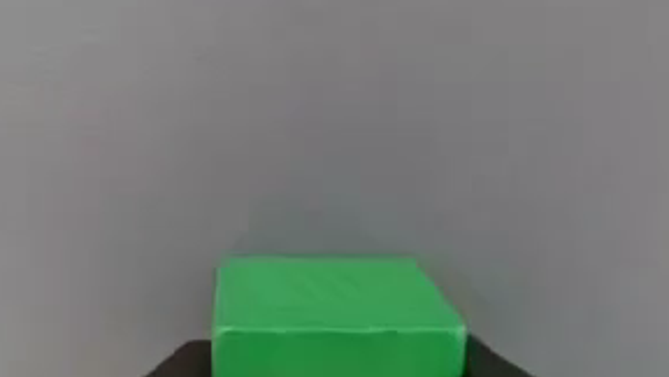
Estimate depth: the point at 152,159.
around 12.4 cm

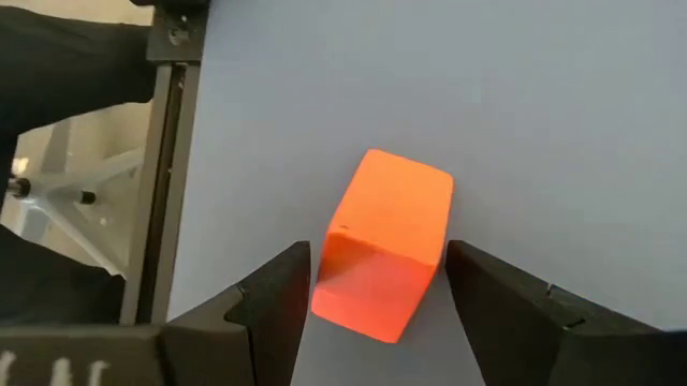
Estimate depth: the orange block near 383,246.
around 8.8 cm

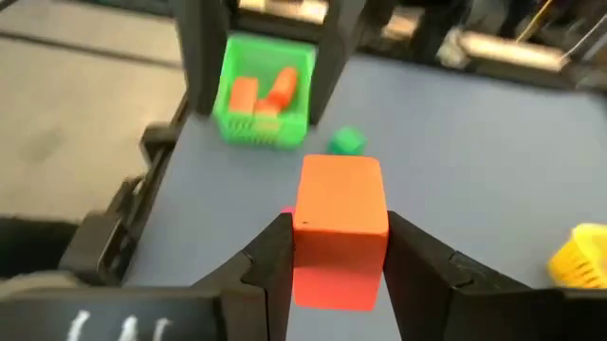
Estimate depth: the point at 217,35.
around 13.5 cm

